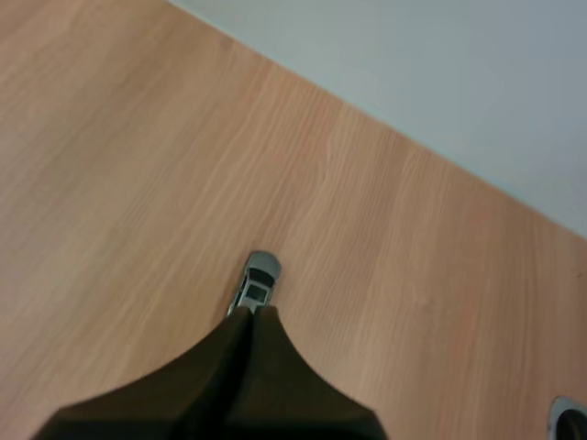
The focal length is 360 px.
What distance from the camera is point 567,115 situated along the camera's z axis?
300 mm

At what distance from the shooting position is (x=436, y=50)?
29.2 centimetres

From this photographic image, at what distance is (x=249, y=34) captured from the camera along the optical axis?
0.343 meters

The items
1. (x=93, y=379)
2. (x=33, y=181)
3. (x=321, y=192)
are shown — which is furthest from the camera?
(x=321, y=192)

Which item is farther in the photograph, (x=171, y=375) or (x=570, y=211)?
(x=570, y=211)

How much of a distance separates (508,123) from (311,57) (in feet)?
0.638

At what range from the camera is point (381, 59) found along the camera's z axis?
1.038 ft

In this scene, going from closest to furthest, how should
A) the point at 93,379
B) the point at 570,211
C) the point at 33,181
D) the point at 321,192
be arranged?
the point at 93,379, the point at 33,181, the point at 321,192, the point at 570,211

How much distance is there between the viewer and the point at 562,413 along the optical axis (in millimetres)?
323

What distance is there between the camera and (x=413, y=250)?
0.333 m

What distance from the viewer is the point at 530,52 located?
268 mm

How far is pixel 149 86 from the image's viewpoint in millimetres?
305

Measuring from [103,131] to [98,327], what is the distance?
0.150m

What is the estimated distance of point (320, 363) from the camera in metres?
0.270

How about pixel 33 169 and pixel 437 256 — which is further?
pixel 437 256

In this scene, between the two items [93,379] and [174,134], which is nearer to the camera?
[93,379]

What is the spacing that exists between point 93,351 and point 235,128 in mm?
205

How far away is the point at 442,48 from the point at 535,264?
24.8 cm

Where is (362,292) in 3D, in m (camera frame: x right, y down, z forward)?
(0.057, 0.059, 0.301)

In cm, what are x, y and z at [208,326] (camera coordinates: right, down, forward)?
(-6.2, 7.4, 25.4)

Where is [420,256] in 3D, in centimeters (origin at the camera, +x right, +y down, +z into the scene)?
(11.7, 3.1, 33.4)

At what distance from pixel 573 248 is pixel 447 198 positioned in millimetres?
175

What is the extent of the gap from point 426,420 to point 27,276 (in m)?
0.311
